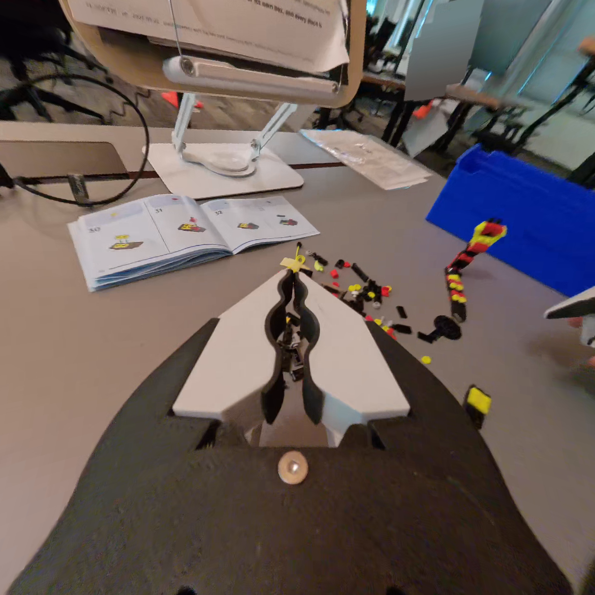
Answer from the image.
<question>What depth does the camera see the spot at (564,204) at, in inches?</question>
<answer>18.5 inches</answer>
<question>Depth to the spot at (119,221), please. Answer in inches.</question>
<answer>10.3 inches</answer>
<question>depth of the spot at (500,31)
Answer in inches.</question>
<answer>154.2 inches</answer>
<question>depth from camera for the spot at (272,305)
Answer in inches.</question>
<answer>4.1 inches</answer>
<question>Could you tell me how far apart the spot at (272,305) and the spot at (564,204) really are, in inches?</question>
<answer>25.8 inches</answer>
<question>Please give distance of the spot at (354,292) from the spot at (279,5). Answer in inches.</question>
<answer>12.1 inches</answer>
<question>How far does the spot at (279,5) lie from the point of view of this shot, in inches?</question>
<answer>10.2 inches</answer>
